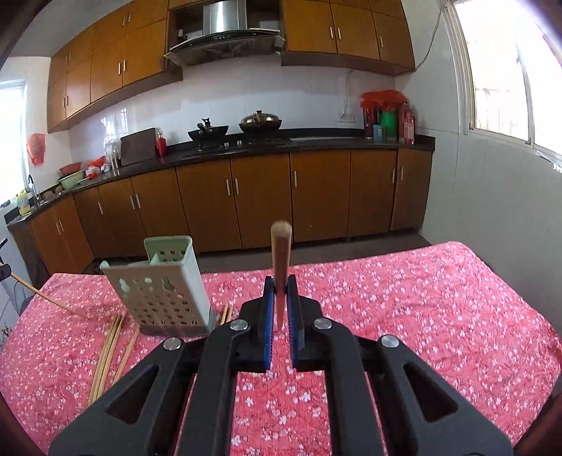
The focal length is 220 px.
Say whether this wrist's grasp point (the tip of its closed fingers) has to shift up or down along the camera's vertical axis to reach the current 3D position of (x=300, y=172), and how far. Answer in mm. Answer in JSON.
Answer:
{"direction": "up", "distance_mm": 395}

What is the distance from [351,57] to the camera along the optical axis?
47.64 inches

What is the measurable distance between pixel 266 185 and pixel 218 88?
1.035 meters

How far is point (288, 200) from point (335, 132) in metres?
0.863

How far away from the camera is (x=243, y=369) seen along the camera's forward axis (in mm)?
63

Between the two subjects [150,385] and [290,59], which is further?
[290,59]

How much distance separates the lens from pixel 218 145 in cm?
145.5

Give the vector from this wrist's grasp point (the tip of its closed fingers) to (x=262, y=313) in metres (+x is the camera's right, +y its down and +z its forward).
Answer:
(-0.009, -0.002, -0.046)

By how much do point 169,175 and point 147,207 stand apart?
30.7cm

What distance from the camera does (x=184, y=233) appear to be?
147.2cm

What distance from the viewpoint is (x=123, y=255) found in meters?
1.514

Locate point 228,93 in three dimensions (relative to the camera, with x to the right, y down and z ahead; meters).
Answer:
(-0.442, -1.151, 1.556)

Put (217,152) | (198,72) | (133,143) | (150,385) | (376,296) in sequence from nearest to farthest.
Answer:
(150,385) → (376,296) → (217,152) → (198,72) → (133,143)

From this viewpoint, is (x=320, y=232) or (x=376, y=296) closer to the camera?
(x=376, y=296)

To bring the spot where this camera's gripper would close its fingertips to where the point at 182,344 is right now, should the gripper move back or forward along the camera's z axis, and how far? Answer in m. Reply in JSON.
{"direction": "back", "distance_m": 0.069}

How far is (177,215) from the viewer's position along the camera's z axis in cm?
140.7

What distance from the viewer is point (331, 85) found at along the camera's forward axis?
5.192ft

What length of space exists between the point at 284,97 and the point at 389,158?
1.004 meters

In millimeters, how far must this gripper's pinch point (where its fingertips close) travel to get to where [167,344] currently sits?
81

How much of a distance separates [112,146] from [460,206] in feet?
9.733

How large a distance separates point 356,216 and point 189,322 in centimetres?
146.1

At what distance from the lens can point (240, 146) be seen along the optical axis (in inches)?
53.57

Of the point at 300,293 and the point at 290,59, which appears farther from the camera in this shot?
the point at 290,59

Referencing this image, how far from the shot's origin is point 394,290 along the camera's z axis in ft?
1.116

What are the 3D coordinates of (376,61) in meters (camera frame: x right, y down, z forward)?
(0.760, -1.327, 1.220)

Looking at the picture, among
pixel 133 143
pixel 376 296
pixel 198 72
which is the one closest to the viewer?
pixel 376 296

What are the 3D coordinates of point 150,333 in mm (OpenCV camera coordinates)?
(-207, 168, 270)
